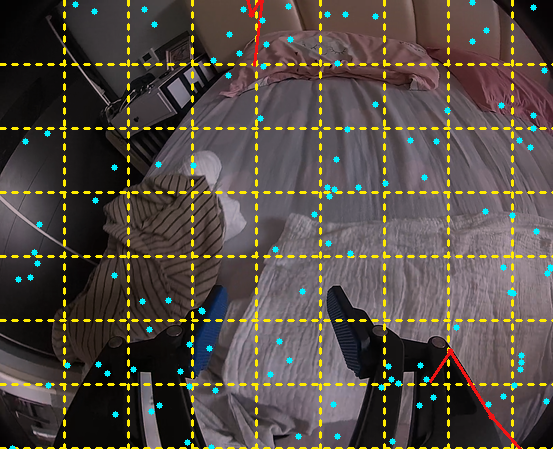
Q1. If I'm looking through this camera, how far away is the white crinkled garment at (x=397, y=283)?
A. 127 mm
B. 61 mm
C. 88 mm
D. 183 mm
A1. D. 183 mm

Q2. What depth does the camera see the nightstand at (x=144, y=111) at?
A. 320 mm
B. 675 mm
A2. B. 675 mm

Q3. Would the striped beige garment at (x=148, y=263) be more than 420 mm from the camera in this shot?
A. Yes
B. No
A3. B. No

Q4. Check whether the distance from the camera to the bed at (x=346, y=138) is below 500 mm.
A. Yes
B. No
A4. A. Yes

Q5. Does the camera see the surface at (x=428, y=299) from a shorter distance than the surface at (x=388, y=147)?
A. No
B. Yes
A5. B. Yes

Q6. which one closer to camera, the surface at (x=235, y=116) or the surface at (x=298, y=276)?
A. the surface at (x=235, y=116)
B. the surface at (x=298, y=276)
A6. B. the surface at (x=298, y=276)

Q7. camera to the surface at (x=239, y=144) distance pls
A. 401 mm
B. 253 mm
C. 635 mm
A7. A. 401 mm

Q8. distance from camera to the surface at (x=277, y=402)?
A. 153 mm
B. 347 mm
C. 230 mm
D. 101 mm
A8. A. 153 mm

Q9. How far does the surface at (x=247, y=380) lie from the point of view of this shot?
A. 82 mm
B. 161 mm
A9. B. 161 mm

